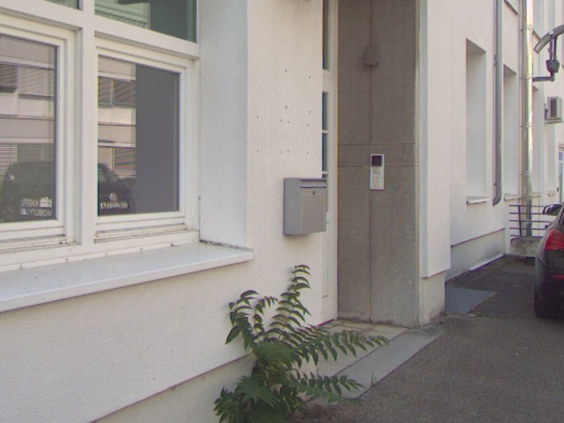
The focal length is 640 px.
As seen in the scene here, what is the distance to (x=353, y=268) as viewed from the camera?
6.61m

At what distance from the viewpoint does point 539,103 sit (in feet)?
55.1

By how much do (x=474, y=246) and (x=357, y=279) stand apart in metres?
5.17

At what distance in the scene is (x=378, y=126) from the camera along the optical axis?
636 cm

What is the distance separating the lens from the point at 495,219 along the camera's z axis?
12342 millimetres

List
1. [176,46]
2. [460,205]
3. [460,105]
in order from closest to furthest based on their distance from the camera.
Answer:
[176,46]
[460,205]
[460,105]

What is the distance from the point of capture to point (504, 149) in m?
13.7

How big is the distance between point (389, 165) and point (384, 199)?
33 cm

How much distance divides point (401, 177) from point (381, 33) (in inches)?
54.1

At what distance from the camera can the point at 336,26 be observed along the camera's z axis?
21.1ft

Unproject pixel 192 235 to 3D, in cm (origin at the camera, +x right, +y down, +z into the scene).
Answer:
(-51, 13, 361)

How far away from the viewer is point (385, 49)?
6.26 metres

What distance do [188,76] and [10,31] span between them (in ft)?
4.00

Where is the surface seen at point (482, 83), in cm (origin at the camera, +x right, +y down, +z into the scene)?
(341, -212, 1131)

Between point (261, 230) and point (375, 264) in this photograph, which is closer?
point (261, 230)

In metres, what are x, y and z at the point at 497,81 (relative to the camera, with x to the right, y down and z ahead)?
(4.41, -2.59, 13.67)

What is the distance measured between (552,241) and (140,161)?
4569 millimetres

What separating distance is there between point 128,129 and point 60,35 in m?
1.16

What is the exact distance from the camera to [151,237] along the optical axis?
10.9 feet

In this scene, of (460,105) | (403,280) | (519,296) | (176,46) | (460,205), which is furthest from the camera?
(460,105)

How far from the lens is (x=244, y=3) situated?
3.42 metres

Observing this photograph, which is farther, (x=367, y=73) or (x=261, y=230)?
(x=367, y=73)

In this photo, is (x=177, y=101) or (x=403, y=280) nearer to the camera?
(x=177, y=101)
